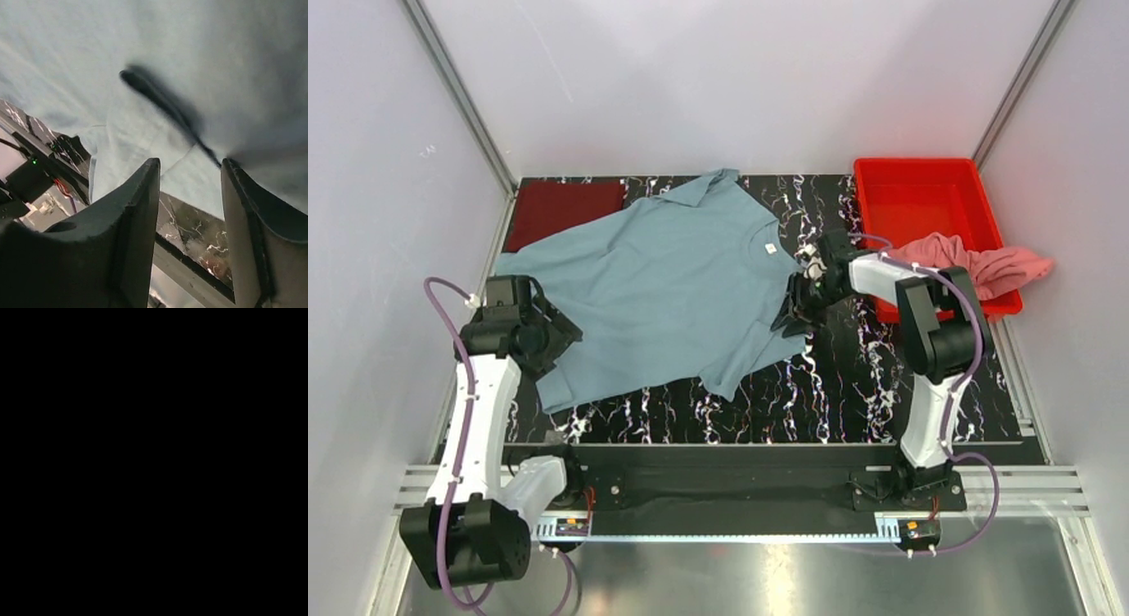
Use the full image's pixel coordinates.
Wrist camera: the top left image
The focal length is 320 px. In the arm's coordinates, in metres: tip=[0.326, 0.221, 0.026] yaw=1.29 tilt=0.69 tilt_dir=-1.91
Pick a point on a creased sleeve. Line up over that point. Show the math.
Creased sleeve: pixel (175, 110)
Going straight down, the gripper lands at: (208, 145)
Gap right in the picture ≈ -0.019 m
Gap up in the picture ≈ 0.012 m
Picture right, in the arm's axes = (cos(yaw), sin(yaw)) = (cos(1.29), sin(1.29)) = (0.277, 0.961)
Picture up, in the arm's axes = (-sin(yaw), cos(yaw)) = (-0.961, 0.277)
Move = gap right * picture right + gap up * picture up = -0.019 * (0.277, 0.961) + 0.012 * (-0.961, 0.277) = (-0.017, -0.015) m
New position = tip + move = (0.326, 0.221) + (-0.017, -0.015) = (0.309, 0.206) m
Length of the move = sqrt((-0.017)^2 + (-0.015)^2) = 0.023 m
Lined up already (within 0.02 m)? 0.023 >= 0.02, so no
